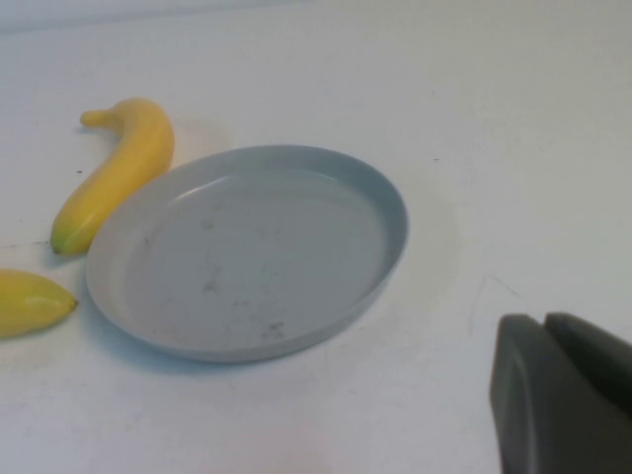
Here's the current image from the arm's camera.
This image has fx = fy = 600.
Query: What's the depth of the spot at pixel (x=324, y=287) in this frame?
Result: about 13.0 inches
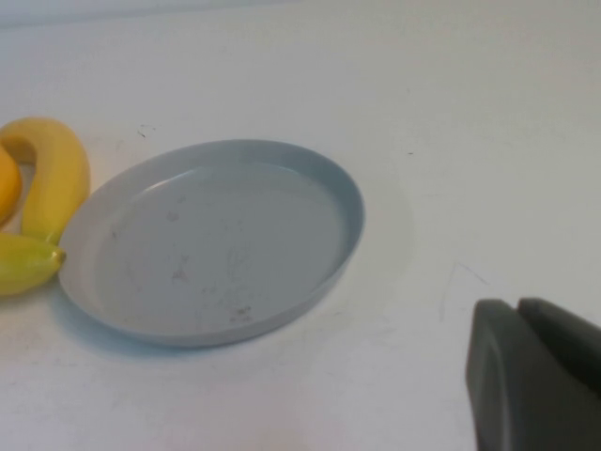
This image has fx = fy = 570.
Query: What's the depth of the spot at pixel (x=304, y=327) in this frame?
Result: about 11.9 inches
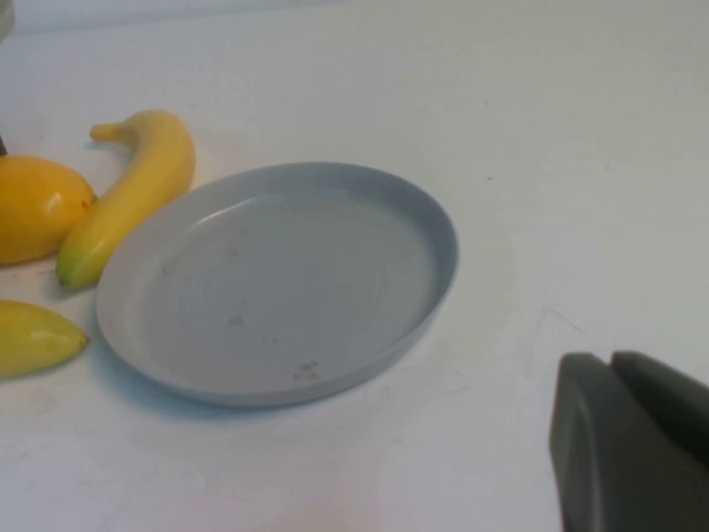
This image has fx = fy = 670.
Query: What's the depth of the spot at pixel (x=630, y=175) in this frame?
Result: about 16.1 inches
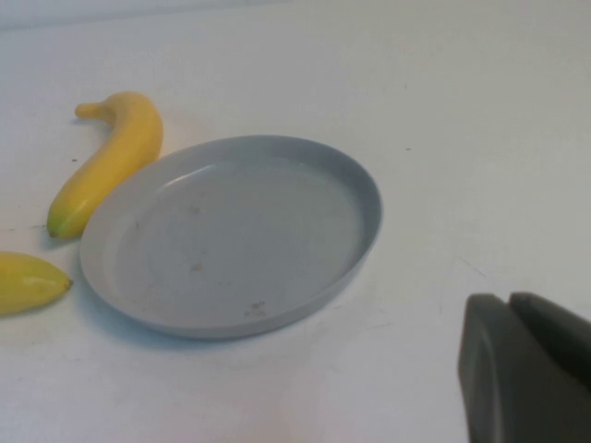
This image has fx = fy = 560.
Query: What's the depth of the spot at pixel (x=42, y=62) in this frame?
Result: about 25.5 inches
